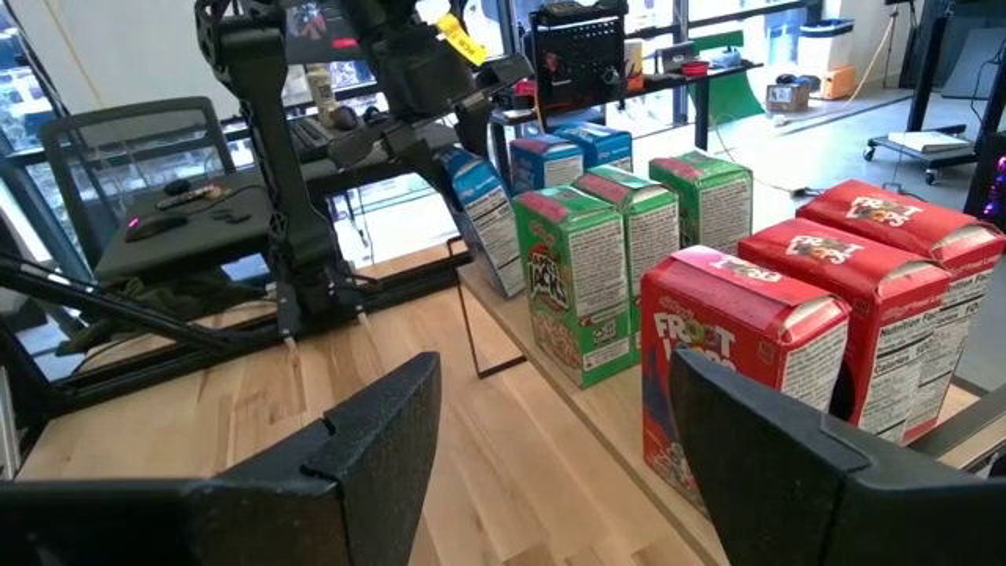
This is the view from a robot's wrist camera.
In this photo, the way the red box near 885,217 must go, left or right, to reach the green box near 571,233 is left.
the red box near 885,217 is the destination; in depth from the camera, the blue box near 546,156 goes closer
Horizontal move in the image needed to bring the red box near 885,217 to the blue box near 546,156: left.
